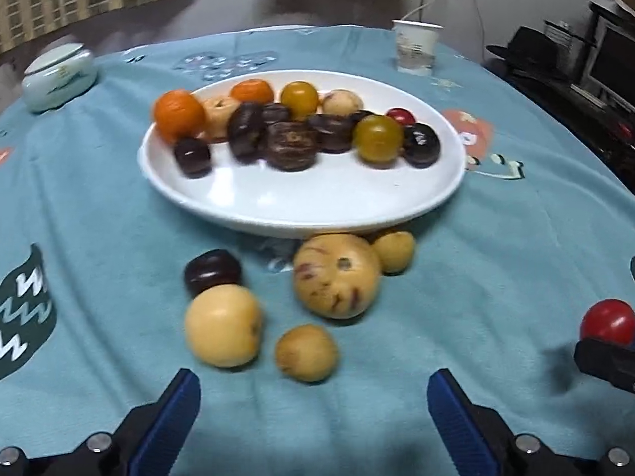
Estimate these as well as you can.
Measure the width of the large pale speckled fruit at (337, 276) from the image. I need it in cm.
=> 4.4cm.
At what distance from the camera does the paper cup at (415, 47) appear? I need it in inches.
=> 15.7in.
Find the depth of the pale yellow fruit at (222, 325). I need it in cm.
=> 14.9cm.
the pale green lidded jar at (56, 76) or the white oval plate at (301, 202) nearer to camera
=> The white oval plate.
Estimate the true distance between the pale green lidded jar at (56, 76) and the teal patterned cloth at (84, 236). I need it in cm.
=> 37.9cm.
